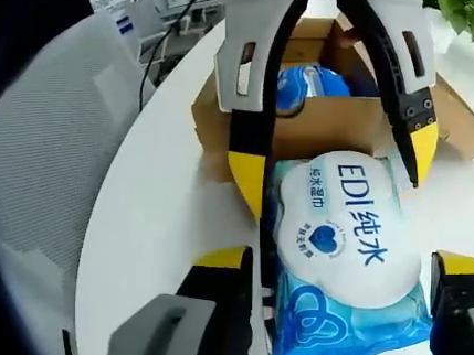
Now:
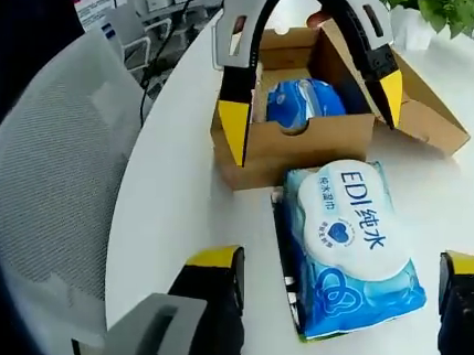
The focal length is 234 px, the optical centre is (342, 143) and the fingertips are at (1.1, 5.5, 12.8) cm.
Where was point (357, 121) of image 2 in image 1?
[363, 105]
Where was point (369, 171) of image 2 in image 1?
[374, 166]
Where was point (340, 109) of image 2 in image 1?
[346, 94]
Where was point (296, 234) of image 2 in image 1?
[274, 235]
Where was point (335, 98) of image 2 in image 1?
[342, 87]
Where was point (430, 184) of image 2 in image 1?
[447, 186]
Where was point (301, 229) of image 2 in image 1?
[277, 230]
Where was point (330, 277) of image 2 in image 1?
[307, 297]
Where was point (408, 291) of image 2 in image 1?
[412, 323]
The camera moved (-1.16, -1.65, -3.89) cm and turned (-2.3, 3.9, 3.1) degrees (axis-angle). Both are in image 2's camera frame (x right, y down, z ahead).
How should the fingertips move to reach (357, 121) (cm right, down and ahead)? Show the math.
Match in image 1: (363, 105)
Lens distortion: small
Without the rotation = (363, 105) rotated by (2.3, -3.9, -3.1) degrees = (345, 95)
Parallax in y = 95 - 121 = -26 px
Pixels from centre = 95 - 143 = -48 px
Depth = (focal length * move down - pixels from centre * move ahead) / parallax = (234 * (-1.65) - (-48) * (-3.89)) / (-26) = (-386.1 - 186.72) / (-26) = -572.82 / (-26) = 22.0 cm
Right of the camera = (x - centre x) * depth / focal length = (357 - 342) * 22.0 / 234 = 1.4 cm
Down from the camera = (y - centre y) * depth / focal length = (121 - 143) * 22.0 / 234 = -2.1 cm
From the fingertips = (right, down, depth) - fingertips = (1.4, -2.1, 22.0) - (1.1, 5.5, 12.8) = (0.3, -7.6, 9.2) cm
Between the fingers? no
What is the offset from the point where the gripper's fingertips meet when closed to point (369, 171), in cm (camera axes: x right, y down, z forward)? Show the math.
Match in image 1: (374, 166)
Lens distortion: small
Without the rotation = (374, 166) rotated by (2.3, -3.9, -3.1) degrees = (359, 155)
Parallax in y = 155 - 171 = -16 px
Pixels from centre = 155 - 143 = 12 px
Depth = (focal length * move down - pixels from centre * move ahead) / parallax = (234 * (-1.65) - 12 * (-3.89)) / (-16) = (-386.1 - (-46.68)) / (-16) = -339.42 / (-16) = 21.2 cm
Right of the camera = (x - centre x) * depth / focal length = (369 - 342) * 21.2 / 234 = 2.4 cm
Down from the camera = (y - centre y) * depth / focal length = (171 - 143) * 21.2 / 234 = 2.5 cm
From the fingertips = (right, down, depth) - fingertips = (2.4, 2.5, 21.2) - (1.1, 5.5, 12.8) = (1.3, -3.0, 8.4) cm
Between the fingers? no
